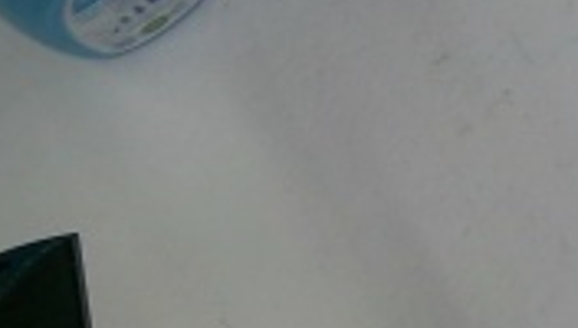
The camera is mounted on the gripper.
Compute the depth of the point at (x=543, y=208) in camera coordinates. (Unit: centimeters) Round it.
I'd say 27 cm.

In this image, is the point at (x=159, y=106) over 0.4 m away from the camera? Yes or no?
No.

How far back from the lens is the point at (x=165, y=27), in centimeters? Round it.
The point at (x=165, y=27) sits about 25 cm away.

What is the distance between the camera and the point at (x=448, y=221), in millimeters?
Somewhere near 266 mm.

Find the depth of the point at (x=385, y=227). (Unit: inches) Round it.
Somewhere near 10 in.

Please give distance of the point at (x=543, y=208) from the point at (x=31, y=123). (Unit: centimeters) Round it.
Looks like 19 cm.

